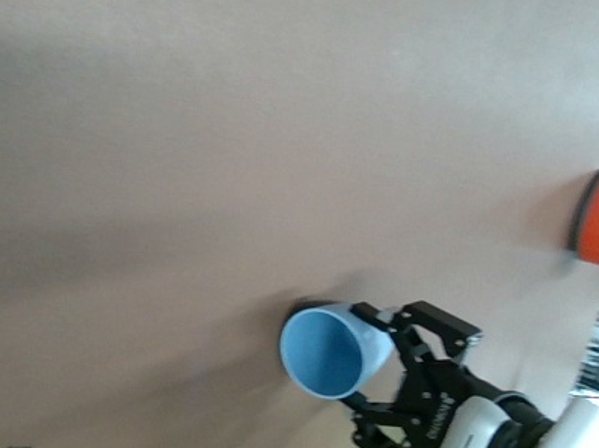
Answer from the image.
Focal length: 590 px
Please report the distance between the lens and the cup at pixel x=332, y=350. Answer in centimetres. 52.7 centimetres.
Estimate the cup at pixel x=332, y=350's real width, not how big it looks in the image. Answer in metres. 0.083 metres.
